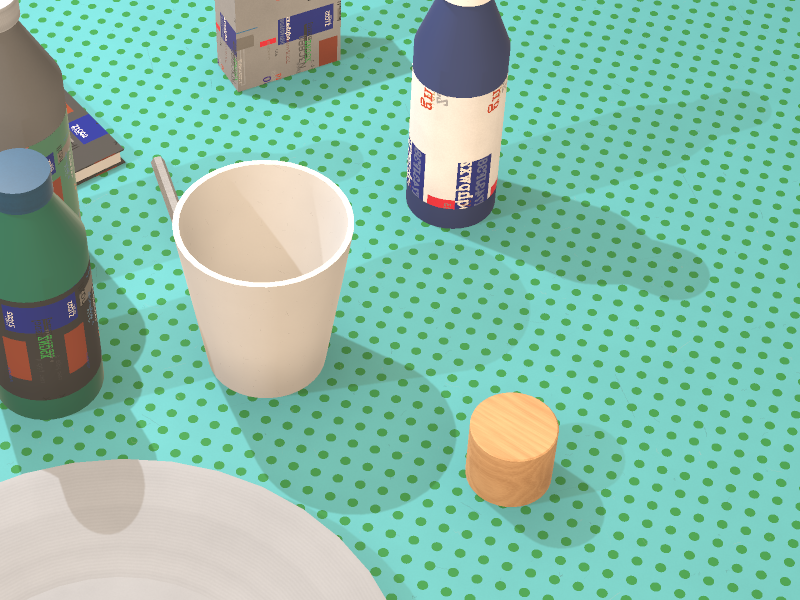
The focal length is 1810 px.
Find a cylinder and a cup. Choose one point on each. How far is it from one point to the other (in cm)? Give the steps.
Cylinder: pixel (511, 449), depth ≈ 84.4 cm
Cup: pixel (265, 245), depth ≈ 91.7 cm
Difference across the image ≈ 15.4 cm
Depth difference = 91.7 - 84.4 = 7.3 cm
Straight-line distance = √(difference across the image² + depth difference²) = √(15.4² + 7.3²) = 17.0 cm
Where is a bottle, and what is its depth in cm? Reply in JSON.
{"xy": [44, 296], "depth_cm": 83.0}
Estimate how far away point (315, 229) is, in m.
0.900
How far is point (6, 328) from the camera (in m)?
0.846
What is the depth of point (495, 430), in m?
0.851
